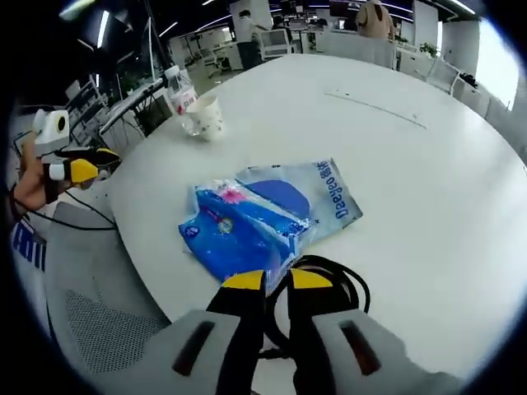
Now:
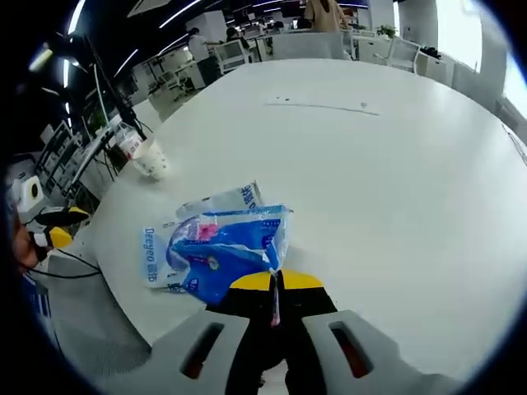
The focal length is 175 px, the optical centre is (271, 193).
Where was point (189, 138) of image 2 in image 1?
[245, 108]
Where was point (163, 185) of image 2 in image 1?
[212, 147]
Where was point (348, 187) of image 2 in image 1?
[405, 182]
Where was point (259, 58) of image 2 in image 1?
[301, 51]
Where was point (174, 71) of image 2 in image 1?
[212, 49]
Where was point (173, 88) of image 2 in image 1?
[209, 65]
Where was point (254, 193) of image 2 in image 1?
[329, 168]
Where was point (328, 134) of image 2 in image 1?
[387, 133]
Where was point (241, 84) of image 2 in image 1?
[295, 70]
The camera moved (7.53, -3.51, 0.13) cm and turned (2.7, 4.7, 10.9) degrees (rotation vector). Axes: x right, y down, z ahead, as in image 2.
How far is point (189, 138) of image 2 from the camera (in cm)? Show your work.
Match in image 1: (245, 108)
Lens distortion: too large to triangulate
Estimated depth ~ 40.8 cm
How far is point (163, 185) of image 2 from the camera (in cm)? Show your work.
Match in image 1: (212, 147)
Lens distortion: too large to triangulate
Estimated depth ~ 32.0 cm
